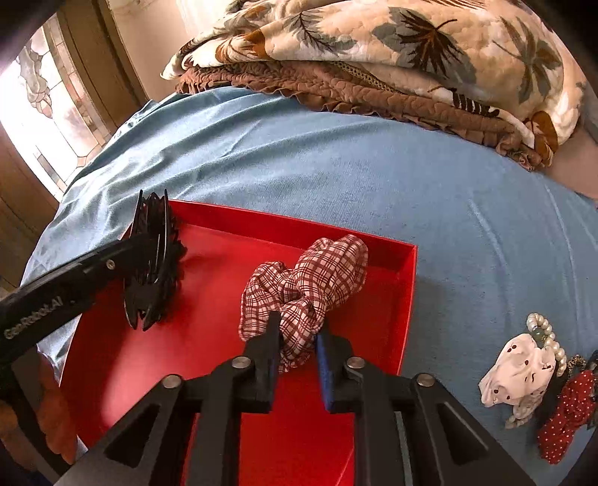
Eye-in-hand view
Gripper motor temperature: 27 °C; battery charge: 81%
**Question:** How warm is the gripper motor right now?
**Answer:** 27 °C

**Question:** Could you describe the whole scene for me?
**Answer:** A red tray sits on a blue sheet, holding a black claw clip, while a gripper's two jaws pinch a checked scrunchie above it. To the right lie a few other hair accessories, including a pale spotted one, a red polka-dot one and some pearly beads. Folded bedding with a leaf pattern is piled at the back, near a decorative glass panel at the upper left.

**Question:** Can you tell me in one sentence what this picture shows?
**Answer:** A black gripper holds a plaid scrunchie over a red tray on a blue cloth, with a black claw hair clip in the tray and more hair accessories off to the right.

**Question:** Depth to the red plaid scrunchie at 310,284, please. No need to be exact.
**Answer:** 118mm.

